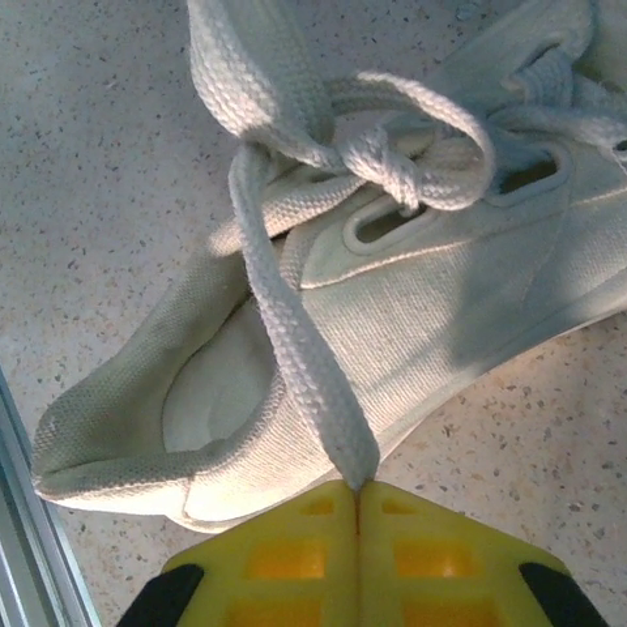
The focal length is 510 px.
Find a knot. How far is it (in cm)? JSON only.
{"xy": [369, 157], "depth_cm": 10.7}
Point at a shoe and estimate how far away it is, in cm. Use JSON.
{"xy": [589, 179], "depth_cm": 12.0}
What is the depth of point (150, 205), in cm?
24.7
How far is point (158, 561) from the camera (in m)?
0.214
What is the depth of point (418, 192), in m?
0.110
